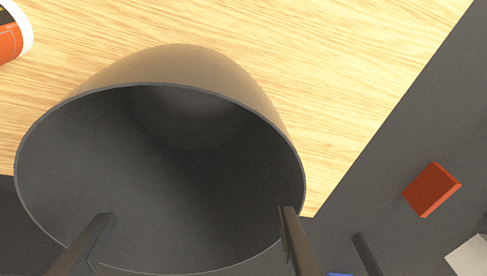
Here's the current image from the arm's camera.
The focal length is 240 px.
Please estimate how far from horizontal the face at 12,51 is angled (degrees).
90
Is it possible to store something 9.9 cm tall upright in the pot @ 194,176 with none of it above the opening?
yep
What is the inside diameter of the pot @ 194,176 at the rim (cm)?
17.6
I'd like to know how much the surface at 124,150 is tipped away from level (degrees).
76
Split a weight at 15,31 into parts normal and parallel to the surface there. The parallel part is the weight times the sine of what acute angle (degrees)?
90
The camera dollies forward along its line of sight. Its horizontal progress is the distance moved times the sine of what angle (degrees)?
36
